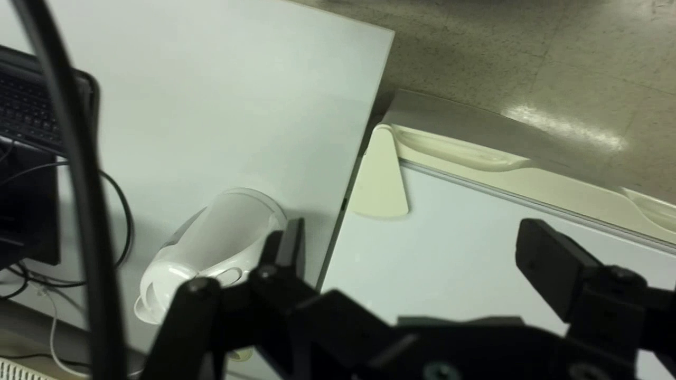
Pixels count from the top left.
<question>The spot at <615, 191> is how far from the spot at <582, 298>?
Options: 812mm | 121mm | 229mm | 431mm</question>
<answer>431mm</answer>
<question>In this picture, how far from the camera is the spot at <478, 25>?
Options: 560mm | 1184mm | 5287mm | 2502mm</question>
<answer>1184mm</answer>
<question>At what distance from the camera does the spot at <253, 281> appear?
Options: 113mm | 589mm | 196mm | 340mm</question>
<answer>113mm</answer>
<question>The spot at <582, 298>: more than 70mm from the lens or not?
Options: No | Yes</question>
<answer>Yes</answer>
